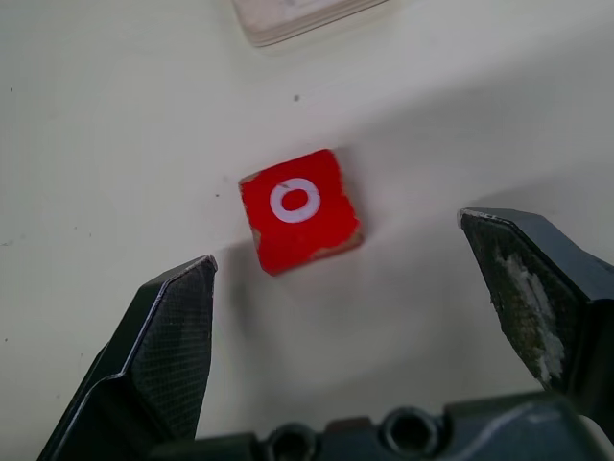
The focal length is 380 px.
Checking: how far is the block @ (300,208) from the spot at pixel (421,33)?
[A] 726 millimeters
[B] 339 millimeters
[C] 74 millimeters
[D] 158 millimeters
[C]
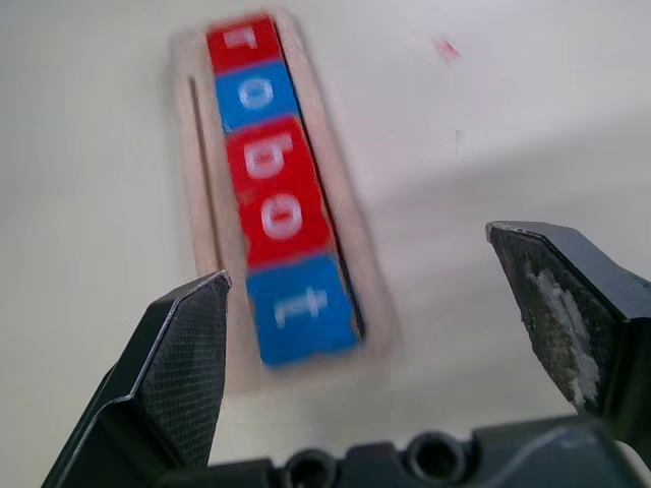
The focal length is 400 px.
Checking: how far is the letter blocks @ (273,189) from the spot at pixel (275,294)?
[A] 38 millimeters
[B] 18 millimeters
[A]
